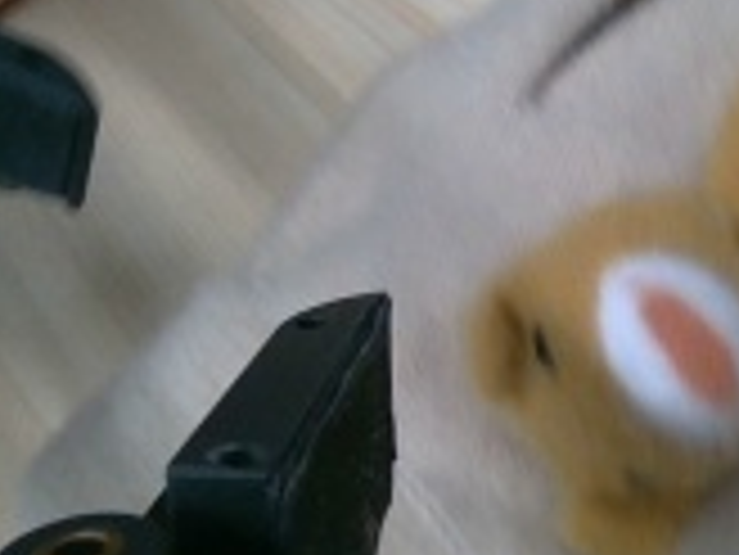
farther from lens, the point at (200, 250) or the point at (96, 498): point at (200, 250)
estimated depth of the point at (74, 471) (inches): 6.1
the point at (15, 106) vs the point at (146, 205) nearer: point at (15, 106)
depth excess of the point at (92, 367) over the point at (263, 462) (inches): 5.4
range the point at (263, 462) to the point at (15, 106) (inches): 3.6
